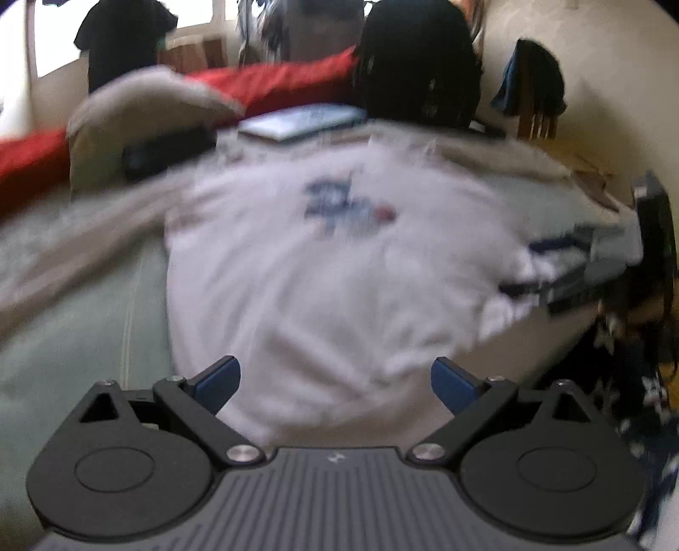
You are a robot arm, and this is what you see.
Compared with the surface at 214,337, the surface at 287,135 is farther from the lens by 35.5 cm.
The estimated depth of the surface at 270,262 from the camera is 28.2 cm.
Between the surface at 432,106 and the surface at 170,265, the one lying at greater depth is the surface at 432,106.
By my estimate, the surface at 586,321 is 24.6 cm from the camera.
The distance of the surface at 345,294 from the surface at 214,337 is about 10.7 cm.
As the crow flies, the surface at 170,265 to the surface at 586,321 is 42.3 cm.
Straight-line distance, the surface at 270,262 to the surface at 287,135: 40.7 cm.
The surface at 345,294 sits 25.1 cm from the camera.
